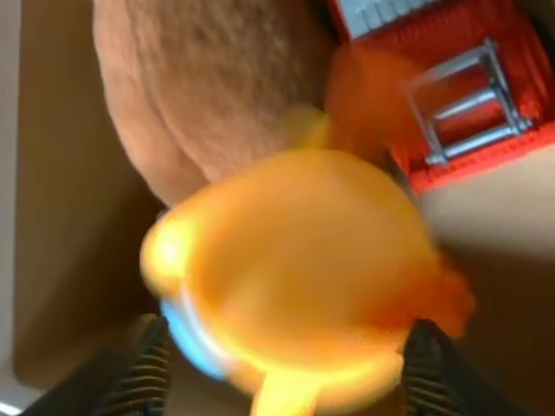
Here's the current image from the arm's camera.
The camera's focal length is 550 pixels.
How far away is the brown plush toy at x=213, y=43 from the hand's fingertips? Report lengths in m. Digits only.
0.085
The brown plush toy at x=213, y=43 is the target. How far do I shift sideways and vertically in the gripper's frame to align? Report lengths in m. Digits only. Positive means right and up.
(-0.018, 0.038)
